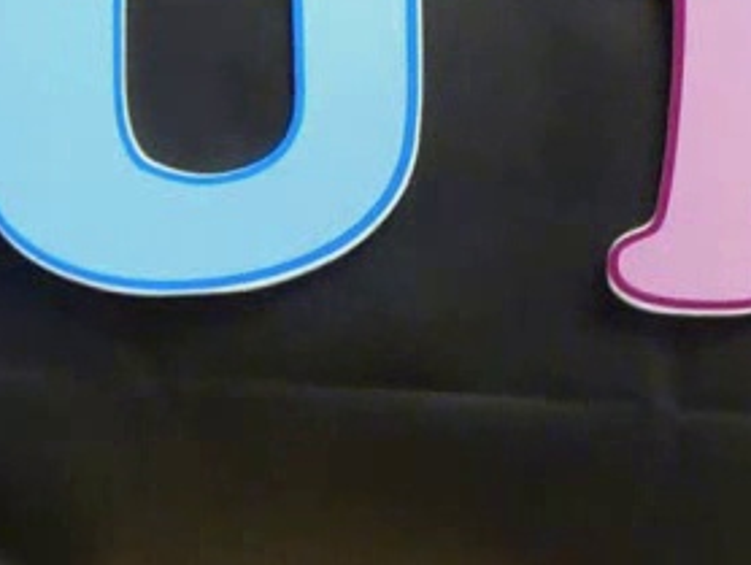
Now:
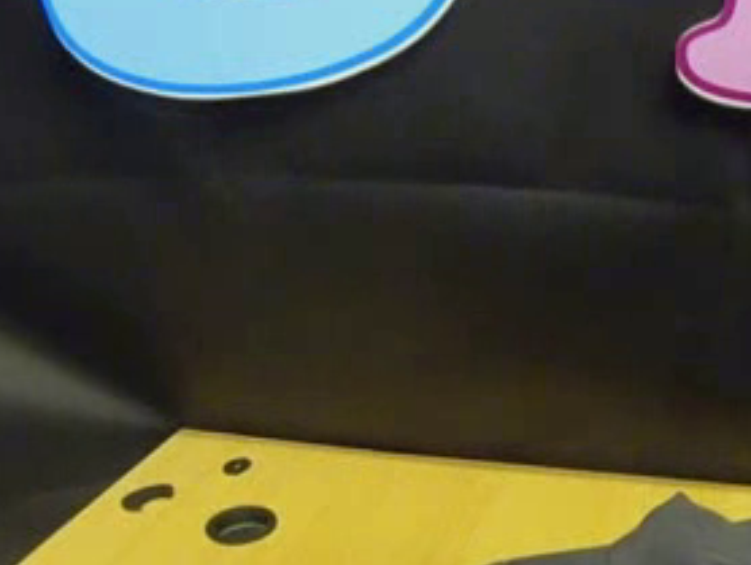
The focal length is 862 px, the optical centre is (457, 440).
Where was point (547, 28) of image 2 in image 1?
[483, 231]
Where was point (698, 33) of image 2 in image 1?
[629, 240]
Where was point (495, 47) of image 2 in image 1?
[434, 249]
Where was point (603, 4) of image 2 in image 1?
[540, 203]
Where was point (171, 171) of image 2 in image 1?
[98, 365]
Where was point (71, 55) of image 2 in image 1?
[2, 235]
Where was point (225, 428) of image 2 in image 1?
out of view
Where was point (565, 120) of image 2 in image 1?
[496, 321]
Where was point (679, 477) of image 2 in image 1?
out of view
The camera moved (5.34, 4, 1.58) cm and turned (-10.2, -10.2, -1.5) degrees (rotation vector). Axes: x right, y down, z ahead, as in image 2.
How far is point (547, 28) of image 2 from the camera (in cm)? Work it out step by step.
Match in image 1: (483, 231)
Lens distortion: too large to triangulate
Estimated depth ≈ 42.7 cm
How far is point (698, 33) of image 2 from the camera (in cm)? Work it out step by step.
Match in image 1: (629, 240)
Lens distortion: too large to triangulate
Estimated depth ≈ 40.5 cm
